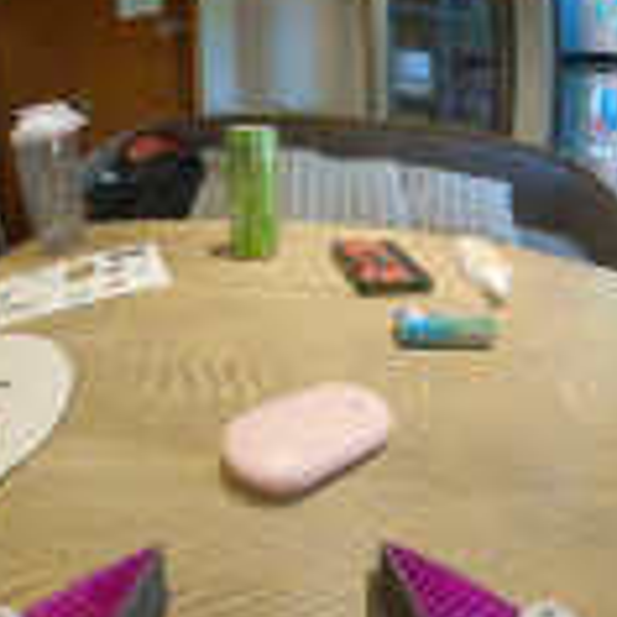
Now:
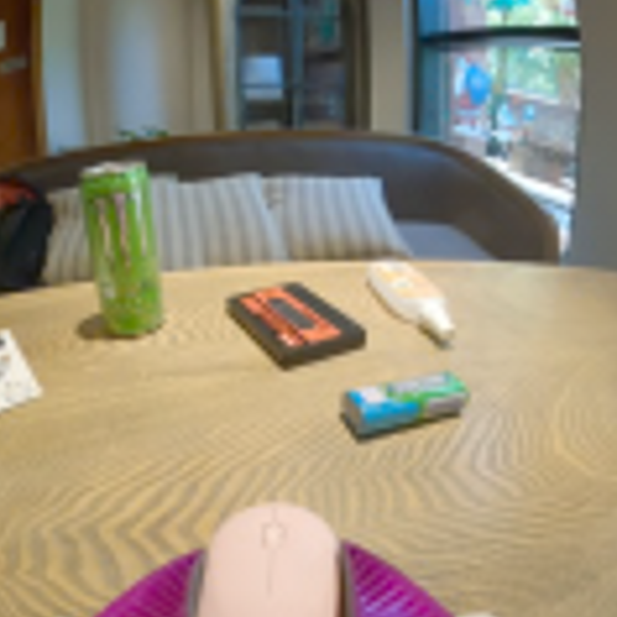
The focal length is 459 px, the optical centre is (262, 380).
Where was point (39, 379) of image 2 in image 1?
[170, 276]
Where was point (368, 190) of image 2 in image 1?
[496, 192]
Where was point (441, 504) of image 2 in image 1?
[447, 399]
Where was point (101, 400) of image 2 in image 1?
[216, 294]
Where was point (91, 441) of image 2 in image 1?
[201, 316]
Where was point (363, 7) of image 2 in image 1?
[510, 18]
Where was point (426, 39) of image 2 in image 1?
[567, 57]
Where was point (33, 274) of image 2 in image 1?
[179, 214]
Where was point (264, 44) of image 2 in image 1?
[418, 41]
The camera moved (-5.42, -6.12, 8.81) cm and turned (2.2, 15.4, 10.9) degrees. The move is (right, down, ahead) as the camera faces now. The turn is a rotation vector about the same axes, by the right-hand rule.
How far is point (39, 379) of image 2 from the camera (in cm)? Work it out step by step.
Same point in image 1: (170, 276)
Lens distortion: too large to triangulate
Depth: about 34.9 cm
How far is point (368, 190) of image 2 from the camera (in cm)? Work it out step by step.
Same point in image 1: (496, 192)
Lens distortion: too large to triangulate
Depth: about 125.1 cm
